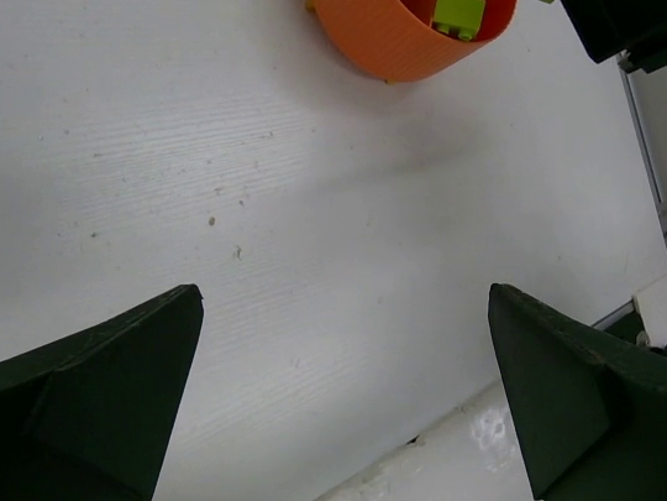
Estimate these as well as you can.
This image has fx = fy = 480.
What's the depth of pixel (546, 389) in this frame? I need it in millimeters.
Around 102 mm
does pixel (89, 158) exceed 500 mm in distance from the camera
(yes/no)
No
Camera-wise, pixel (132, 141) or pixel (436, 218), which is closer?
Pixel (132, 141)
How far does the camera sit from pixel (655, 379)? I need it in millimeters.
Around 71 mm
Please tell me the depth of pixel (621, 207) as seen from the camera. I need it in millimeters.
Around 570 mm
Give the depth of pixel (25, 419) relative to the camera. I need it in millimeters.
Around 77 mm
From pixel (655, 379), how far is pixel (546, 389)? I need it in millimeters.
Around 33 mm
